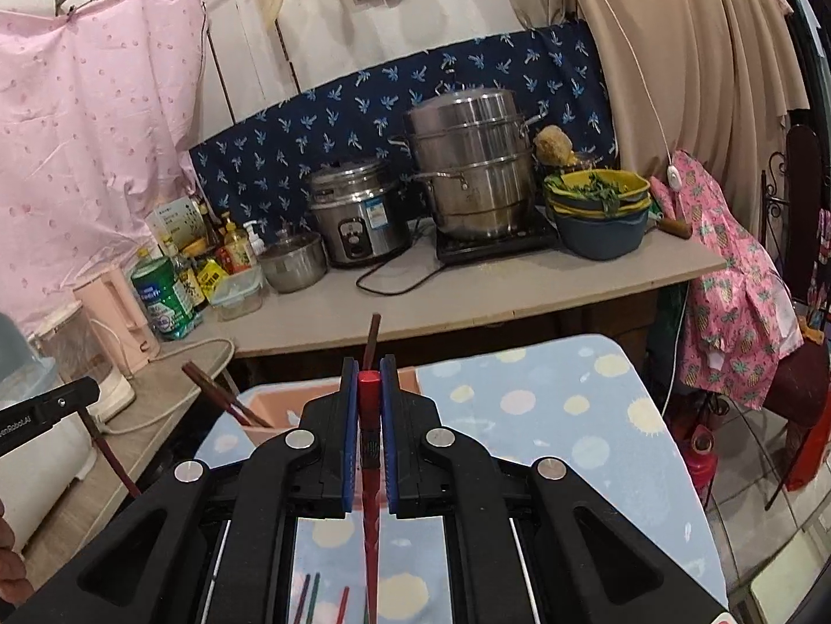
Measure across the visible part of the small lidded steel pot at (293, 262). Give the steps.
Actual span ≈ 17.2 cm
Edges: (264, 273), (324, 253)
Span in pixels = √((324 - 264)² + (273 - 253)²) = 63 px
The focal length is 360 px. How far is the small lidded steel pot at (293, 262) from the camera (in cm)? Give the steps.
Depth = focal length × actual span / span in pixels = 360 × 17.2 / 63 = 98.3 cm
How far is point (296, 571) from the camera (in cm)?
29.0
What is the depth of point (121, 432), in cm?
48.7
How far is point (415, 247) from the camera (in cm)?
99.2
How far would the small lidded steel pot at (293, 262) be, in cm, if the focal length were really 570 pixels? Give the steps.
Depth = focal length × actual span / span in pixels = 570 × 17.2 / 63 = 155.6 cm
